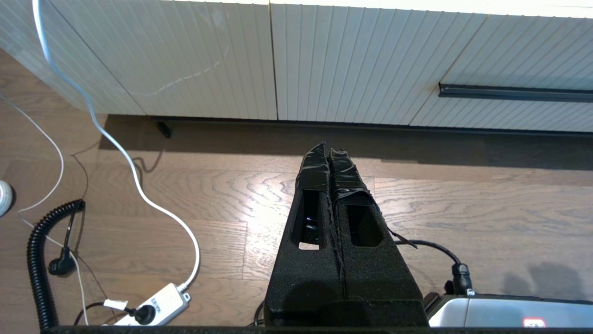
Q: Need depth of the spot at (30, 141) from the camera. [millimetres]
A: 796 millimetres
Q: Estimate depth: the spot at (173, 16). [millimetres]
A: 427 millimetres
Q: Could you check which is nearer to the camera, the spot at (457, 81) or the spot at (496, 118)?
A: The spot at (457, 81)
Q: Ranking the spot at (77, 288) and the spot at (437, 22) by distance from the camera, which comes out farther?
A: The spot at (77, 288)
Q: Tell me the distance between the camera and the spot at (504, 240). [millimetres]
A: 731 millimetres
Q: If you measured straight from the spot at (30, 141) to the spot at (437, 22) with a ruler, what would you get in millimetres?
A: 993 millimetres
